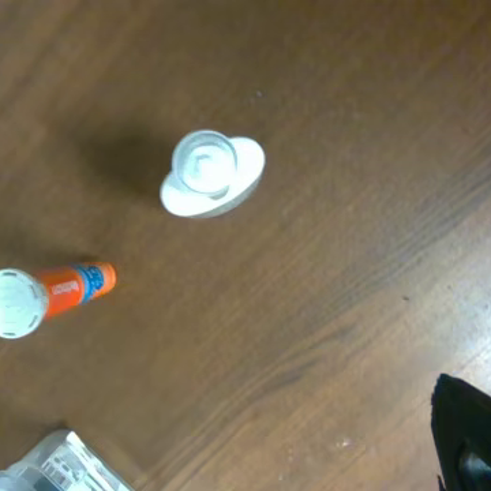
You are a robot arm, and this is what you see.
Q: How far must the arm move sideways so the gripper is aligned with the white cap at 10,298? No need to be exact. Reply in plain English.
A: Close to 3 inches left.
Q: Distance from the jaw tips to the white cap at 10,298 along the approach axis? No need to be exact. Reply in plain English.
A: 5 inches along the approach axis.
